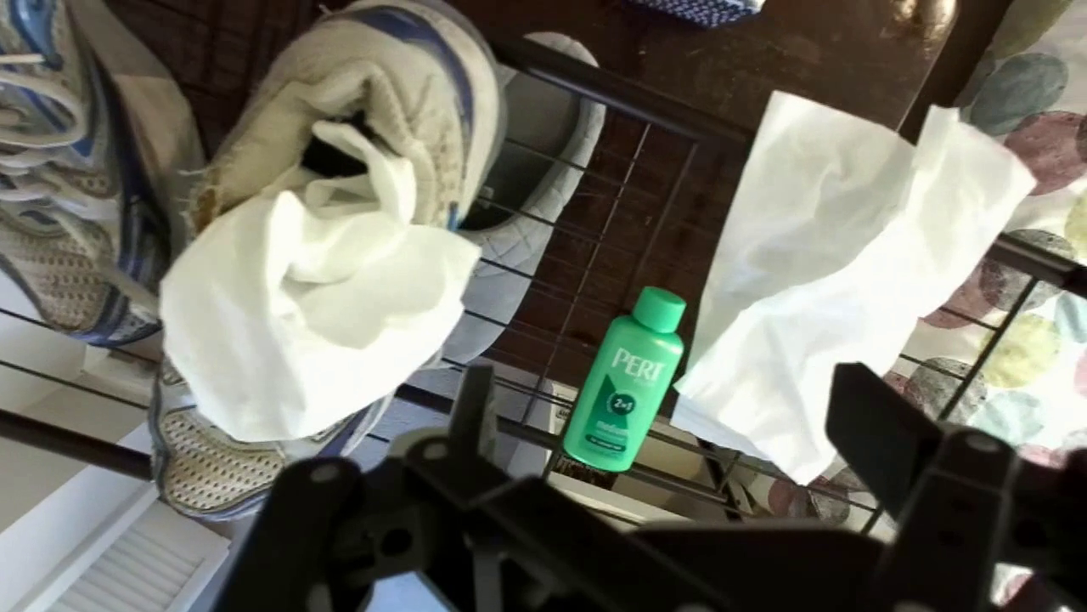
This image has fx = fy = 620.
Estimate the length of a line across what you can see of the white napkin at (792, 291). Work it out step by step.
Actual size ≈ 18.5 cm
Opposite edges: (690, 431), (903, 141)
Size in the image = √((903 - 690)² + (431 - 141)²) = 360 px
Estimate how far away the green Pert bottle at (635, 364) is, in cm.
32.3
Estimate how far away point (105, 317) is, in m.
0.276
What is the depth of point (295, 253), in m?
0.197
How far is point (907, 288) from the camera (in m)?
0.284
